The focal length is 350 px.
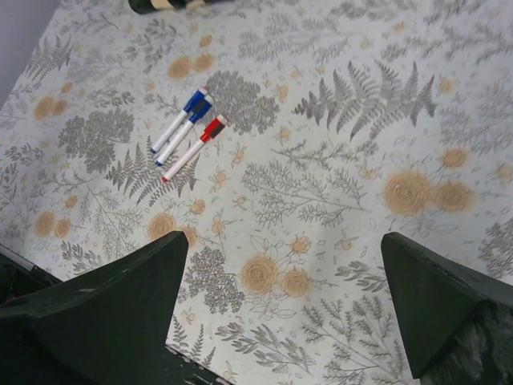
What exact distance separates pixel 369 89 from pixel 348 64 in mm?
44

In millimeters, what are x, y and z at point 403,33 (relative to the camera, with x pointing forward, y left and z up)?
(381, -167, 181)

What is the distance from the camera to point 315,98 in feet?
1.324

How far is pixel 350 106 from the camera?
38.1 cm

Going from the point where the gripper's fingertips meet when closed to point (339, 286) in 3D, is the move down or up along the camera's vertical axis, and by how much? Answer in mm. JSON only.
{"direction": "down", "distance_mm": 71}

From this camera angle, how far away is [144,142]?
0.498m

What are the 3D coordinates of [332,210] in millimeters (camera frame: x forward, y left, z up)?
(354, -80, -19)

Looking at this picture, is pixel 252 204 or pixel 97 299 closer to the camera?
pixel 97 299

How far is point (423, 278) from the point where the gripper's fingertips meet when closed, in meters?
0.062

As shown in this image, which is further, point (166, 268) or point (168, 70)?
point (168, 70)

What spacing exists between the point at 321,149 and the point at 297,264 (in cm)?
12.8

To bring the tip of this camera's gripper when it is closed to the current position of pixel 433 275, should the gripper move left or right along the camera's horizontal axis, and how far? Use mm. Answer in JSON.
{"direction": "right", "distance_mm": 38}

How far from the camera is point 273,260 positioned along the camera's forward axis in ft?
1.200

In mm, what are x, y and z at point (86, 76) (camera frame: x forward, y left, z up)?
(602, 281, 193)

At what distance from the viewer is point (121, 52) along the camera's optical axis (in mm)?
584

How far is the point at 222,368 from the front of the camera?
0.353 metres

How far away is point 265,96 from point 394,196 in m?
0.204

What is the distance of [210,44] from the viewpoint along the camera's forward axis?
19.83 inches

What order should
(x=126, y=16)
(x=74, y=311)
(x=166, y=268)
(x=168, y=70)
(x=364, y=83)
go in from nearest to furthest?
(x=74, y=311)
(x=166, y=268)
(x=364, y=83)
(x=168, y=70)
(x=126, y=16)

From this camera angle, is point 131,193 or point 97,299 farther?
point 131,193

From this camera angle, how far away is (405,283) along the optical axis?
11.6cm

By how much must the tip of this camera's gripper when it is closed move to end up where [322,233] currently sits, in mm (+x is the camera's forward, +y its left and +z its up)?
(203, -56, -22)

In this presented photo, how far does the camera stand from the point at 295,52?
17.20 inches

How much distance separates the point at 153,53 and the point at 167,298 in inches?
19.93

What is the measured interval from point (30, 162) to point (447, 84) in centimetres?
62.0

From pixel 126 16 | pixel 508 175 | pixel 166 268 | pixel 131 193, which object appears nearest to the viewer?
pixel 166 268

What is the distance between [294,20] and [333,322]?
375 millimetres
